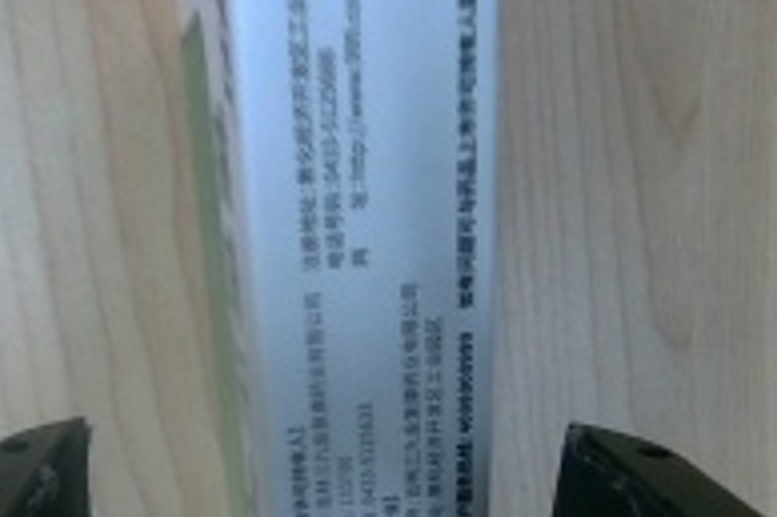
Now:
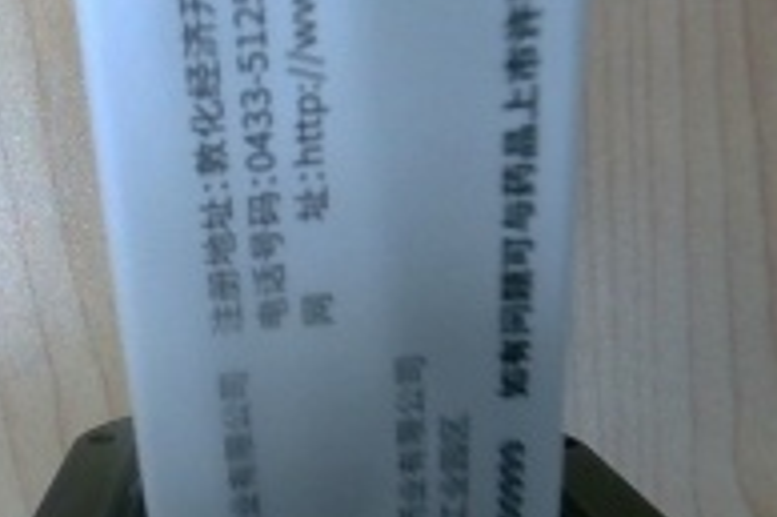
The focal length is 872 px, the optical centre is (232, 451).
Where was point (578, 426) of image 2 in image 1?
[512, 384]
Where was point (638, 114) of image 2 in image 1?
[548, 146]
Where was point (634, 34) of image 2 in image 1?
[543, 88]
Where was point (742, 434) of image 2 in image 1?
[635, 388]
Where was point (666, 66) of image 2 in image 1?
[567, 111]
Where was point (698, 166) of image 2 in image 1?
[593, 184]
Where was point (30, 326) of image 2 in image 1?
[91, 307]
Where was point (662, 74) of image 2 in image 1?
[564, 117]
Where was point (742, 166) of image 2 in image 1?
[625, 184]
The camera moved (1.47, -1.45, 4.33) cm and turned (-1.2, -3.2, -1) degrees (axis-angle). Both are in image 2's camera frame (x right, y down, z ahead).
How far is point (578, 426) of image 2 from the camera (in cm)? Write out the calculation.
Same point in image 1: (512, 384)
Lens distortion: small
With the camera's turn undone = (512, 384) rotated by (1.2, 3.2, 1) degrees = (569, 370)
Disparity in y = 370 - 426 = -56 px
Pixels from centre = 370 - 451 = -81 px
Depth = (focal length * move down - pixels from centre * move ahead) / disparity = (872 * (-1.45) - (-81) * 4.33) / (-56) = (-1264.4 - (-350.73)) / (-56) = -913.67 / (-56) = 16.3 cm
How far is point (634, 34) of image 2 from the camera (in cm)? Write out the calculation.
Same point in image 1: (543, 88)
Lens distortion: small
With the camera's turn undone = (543, 88) rotated by (1.2, 3.2, 1) degrees = (609, 64)
Disparity in y = 64 - 34 = 30 px
Pixels from centre = 64 - 451 = -387 px
Depth = (focal length * move down - pixels from centre * move ahead) / disparity = (872 * (-1.45) - (-387) * 4.33) / 30 = (-1264.4 - (-1675.71)) / 30 = 411.31 / 30 = 13.7 cm
